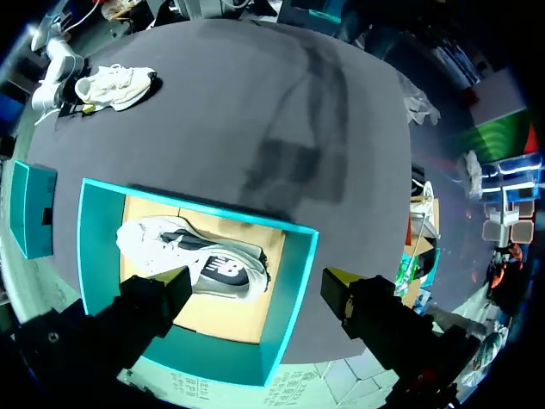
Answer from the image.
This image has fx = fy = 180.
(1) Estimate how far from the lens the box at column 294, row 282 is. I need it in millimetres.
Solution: 241 millimetres
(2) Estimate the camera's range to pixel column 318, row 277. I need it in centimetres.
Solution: 35.8 centimetres
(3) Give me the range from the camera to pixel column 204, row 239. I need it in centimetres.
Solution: 27.7 centimetres
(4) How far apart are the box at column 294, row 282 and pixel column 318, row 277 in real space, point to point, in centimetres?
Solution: 14.3 centimetres
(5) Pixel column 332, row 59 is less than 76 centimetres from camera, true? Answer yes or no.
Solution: yes
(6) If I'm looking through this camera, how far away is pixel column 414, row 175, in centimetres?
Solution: 82.2 centimetres
